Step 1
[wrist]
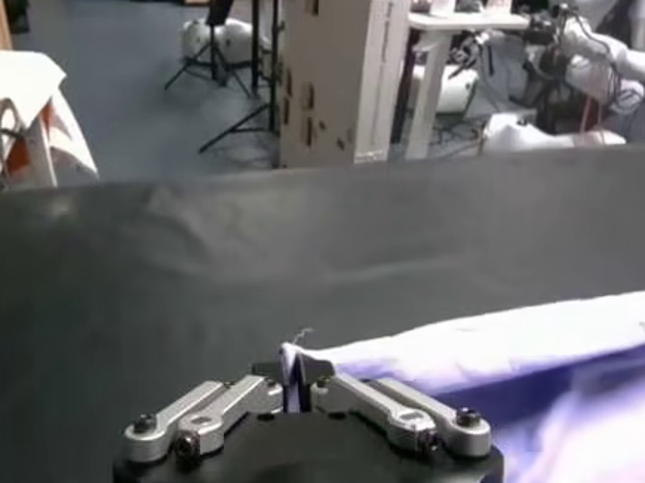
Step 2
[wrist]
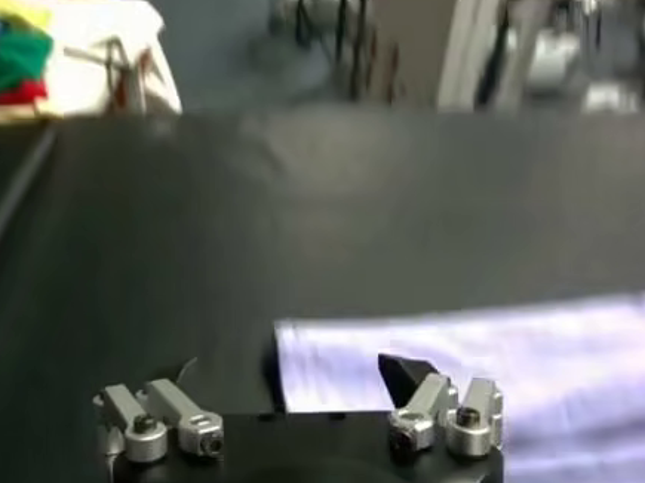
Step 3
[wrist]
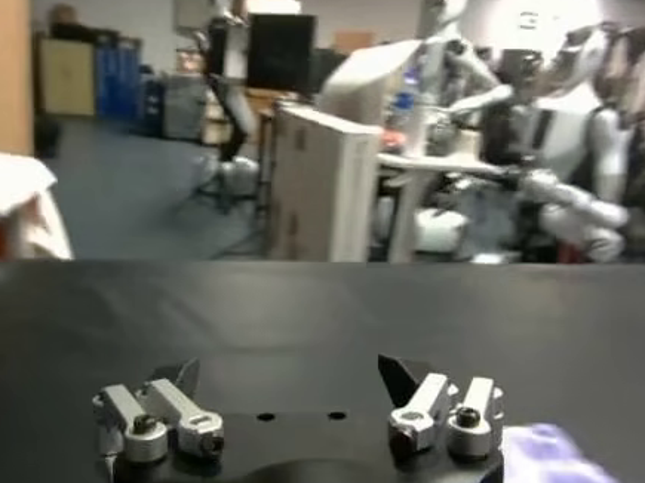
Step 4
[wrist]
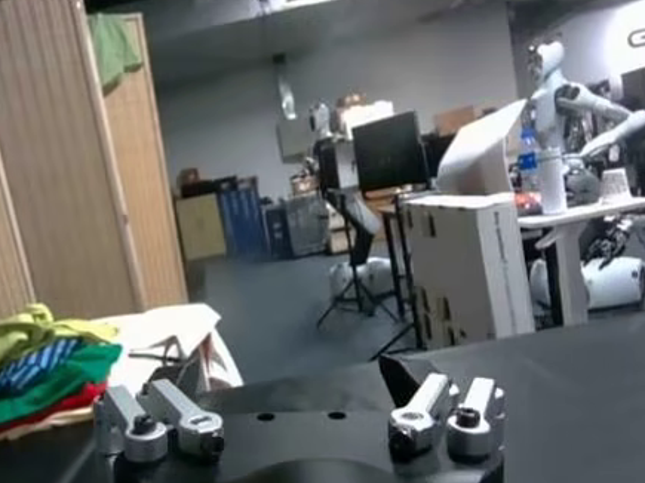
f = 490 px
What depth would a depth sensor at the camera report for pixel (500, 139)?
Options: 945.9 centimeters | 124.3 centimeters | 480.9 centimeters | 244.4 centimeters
244.4 centimeters
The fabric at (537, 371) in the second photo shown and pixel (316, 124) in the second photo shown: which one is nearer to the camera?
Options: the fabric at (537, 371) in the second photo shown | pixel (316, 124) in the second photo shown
the fabric at (537, 371) in the second photo shown
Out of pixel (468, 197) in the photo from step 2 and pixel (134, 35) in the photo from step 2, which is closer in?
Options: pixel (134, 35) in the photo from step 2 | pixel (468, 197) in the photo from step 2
pixel (468, 197) in the photo from step 2
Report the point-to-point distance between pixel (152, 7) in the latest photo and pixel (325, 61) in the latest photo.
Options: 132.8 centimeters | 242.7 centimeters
242.7 centimeters
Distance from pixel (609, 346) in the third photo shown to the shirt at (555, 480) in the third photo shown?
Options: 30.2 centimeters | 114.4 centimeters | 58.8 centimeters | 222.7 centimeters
30.2 centimeters
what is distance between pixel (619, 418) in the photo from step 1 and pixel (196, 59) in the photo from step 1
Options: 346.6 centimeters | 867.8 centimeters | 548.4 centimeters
346.6 centimeters
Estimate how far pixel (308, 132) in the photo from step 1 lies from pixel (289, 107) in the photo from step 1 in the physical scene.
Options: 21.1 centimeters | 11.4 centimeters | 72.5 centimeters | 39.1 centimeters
21.1 centimeters
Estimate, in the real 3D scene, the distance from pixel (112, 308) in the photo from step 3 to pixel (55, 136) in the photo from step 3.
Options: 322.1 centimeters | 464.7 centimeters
464.7 centimeters
